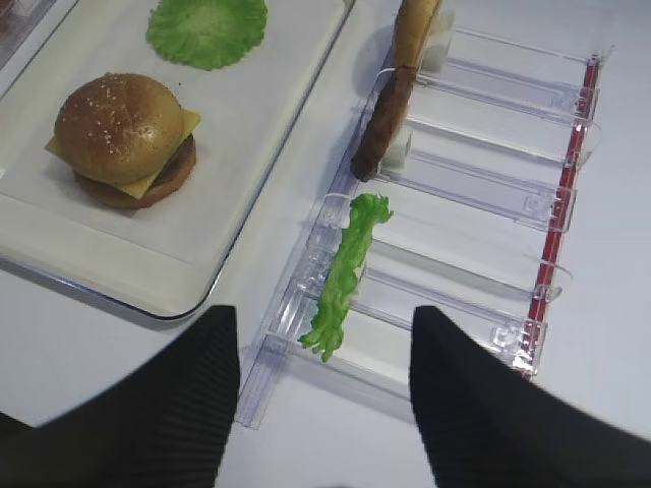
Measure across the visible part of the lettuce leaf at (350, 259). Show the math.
Actual size ≈ 10.3 cm
Opposite edges: (314, 352), (377, 194)
Size in pixels = √((377 - 314)² + (352 - 194)²) = 170 px
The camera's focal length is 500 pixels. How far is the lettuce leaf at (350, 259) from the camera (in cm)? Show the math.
Distance = focal length · actual size / size in pixels = 500 · 10.3 / 170 = 30.3 cm
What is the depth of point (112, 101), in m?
0.362
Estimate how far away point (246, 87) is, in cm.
45.5
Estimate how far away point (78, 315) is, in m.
0.373
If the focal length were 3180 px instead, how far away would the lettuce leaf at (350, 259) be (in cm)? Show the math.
Distance = focal length · actual size / size in pixels = 3180 · 10.3 / 170 = 192.7 cm
